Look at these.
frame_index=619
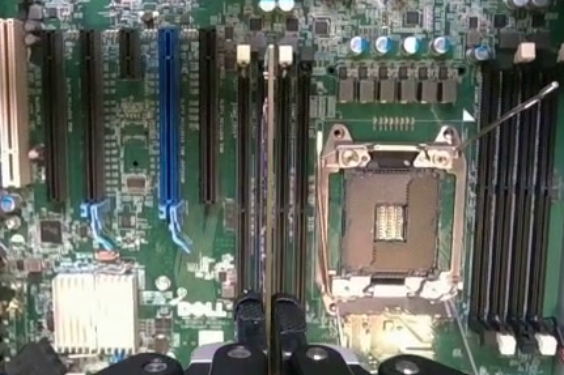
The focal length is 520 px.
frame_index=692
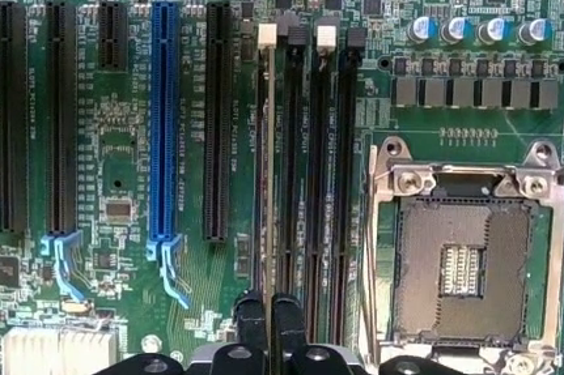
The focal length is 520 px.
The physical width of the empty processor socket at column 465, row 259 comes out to 5 cm.
